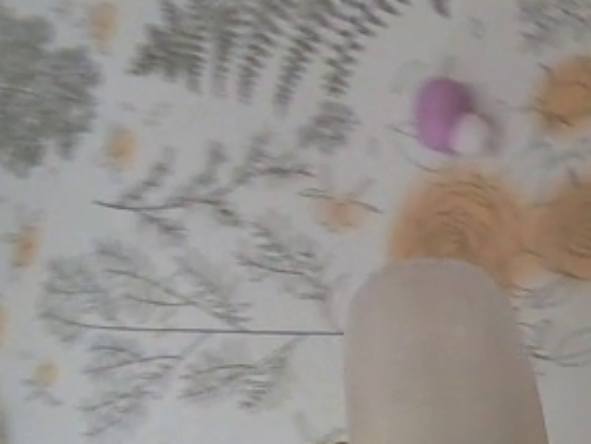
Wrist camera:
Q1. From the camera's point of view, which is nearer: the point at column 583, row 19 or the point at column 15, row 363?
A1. The point at column 583, row 19 is in front.

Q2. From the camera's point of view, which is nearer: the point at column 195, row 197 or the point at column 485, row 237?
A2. The point at column 485, row 237 is in front.

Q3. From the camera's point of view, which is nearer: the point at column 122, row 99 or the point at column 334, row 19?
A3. The point at column 334, row 19 is in front.

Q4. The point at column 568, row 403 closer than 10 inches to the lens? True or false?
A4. true

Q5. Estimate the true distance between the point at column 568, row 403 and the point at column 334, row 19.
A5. Roughly 5.8 inches in a straight line.

